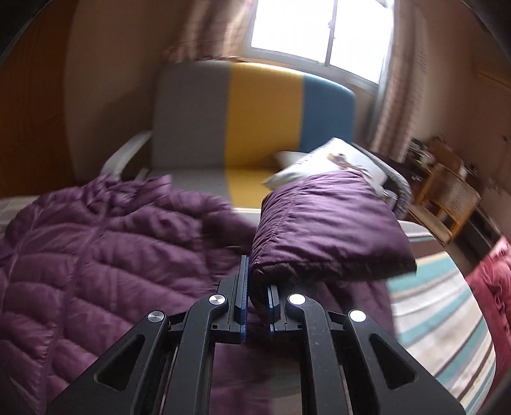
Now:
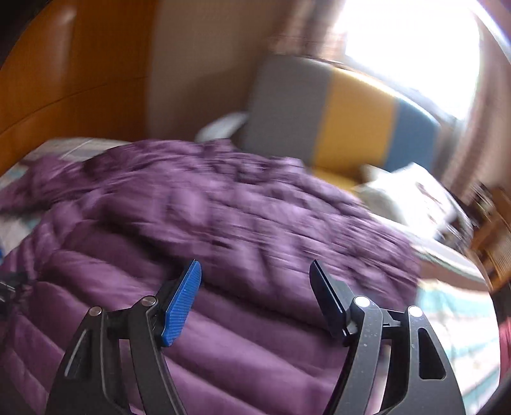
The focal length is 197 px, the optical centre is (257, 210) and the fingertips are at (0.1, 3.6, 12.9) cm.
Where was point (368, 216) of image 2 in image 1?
[237, 221]
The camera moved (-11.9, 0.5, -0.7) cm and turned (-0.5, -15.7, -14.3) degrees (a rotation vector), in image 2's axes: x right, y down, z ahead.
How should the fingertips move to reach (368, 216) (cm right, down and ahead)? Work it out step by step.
Same point in image 1: (237, 221)
Lens distortion: too large to triangulate
Estimated depth ≈ 25.0 cm
Right of the camera ≈ 16.0 cm
Down from the camera ≈ 0.9 cm
Offset = (right, down, depth) − fingertips = (16.0, 0.9, 25.0) − (0.1, 3.6, 12.9) = (15.9, -2.7, 12.1) cm
Is that point where the fingertips would close? no
